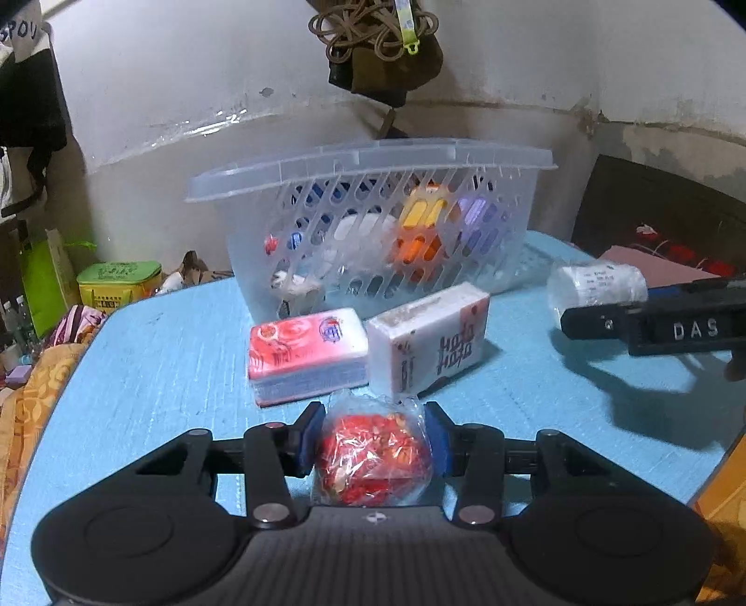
[INFO] blue table in frame: yes
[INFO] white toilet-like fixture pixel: no white toilet-like fixture in view
[INFO] white tissue pack visible: yes
[INFO] the pink tissue pack depth (from camera): 0.191 m
[INFO] pixel of the green tin: [117, 279]
